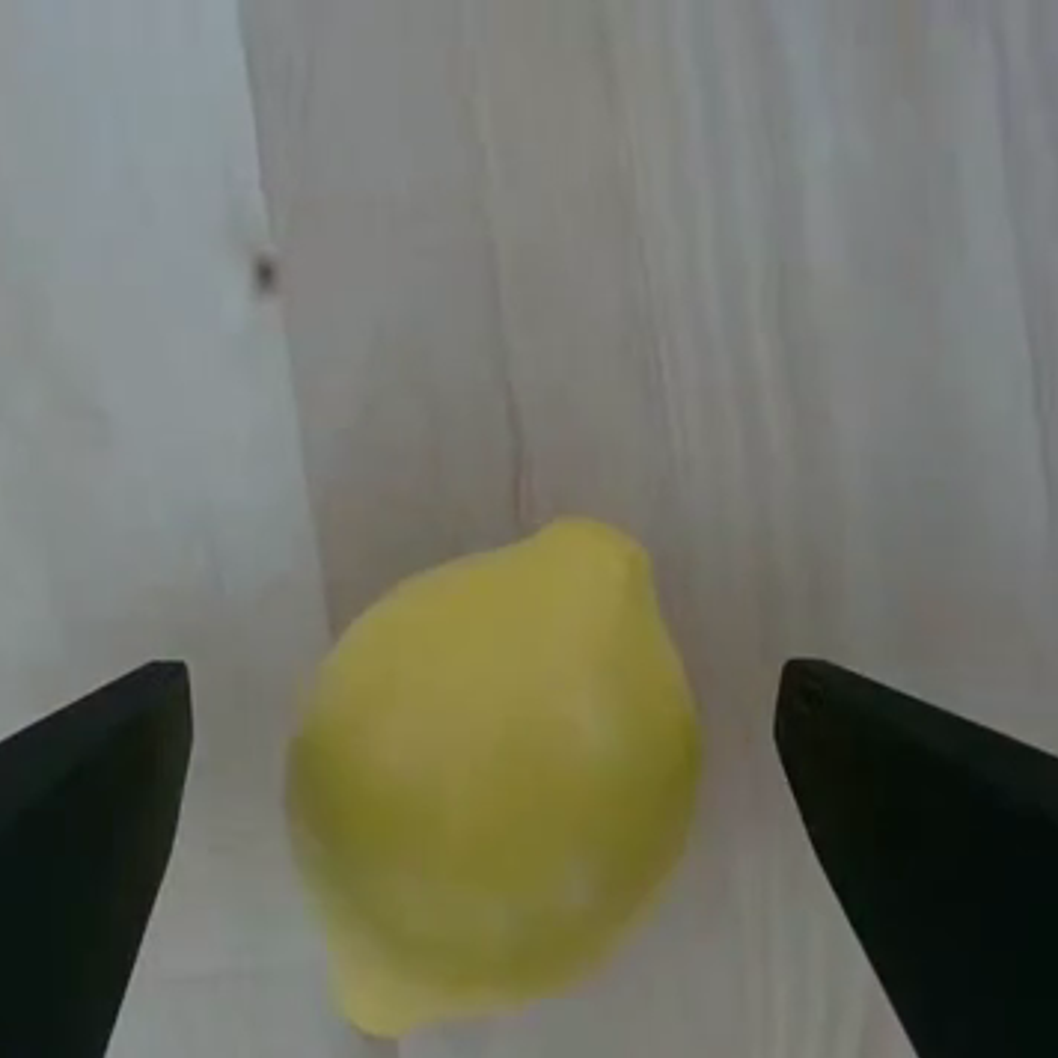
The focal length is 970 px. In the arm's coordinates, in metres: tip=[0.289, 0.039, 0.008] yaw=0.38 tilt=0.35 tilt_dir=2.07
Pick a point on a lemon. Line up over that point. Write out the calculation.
Lemon: pixel (494, 765)
Where the gripper would land: (495, 712)
Error right in the image: about -0.002 m
Error up in the image: about -0.001 m
Image right, in the arm's axes = (cos(yaw), sin(yaw)) = (cos(0.38), sin(0.38)) = (0.929, 0.371)
Image up, in the arm's axes = (-sin(yaw), cos(yaw)) = (-0.371, 0.929)
Move = error right * image right + error up * image up = -0.002 * (0.929, 0.371) + (-0.001) * (-0.371, 0.929) = (-0.001, -0.002) m
New position = tip + move = (0.289, 0.039) + (-0.001, -0.002) = (0.288, 0.037) m
Length of the move = sqrt((-0.001)^2 + (-0.002)^2) = 0.002 m
Lined up before moving (within 0.02 m)? 0.002 < 0.02, so yes
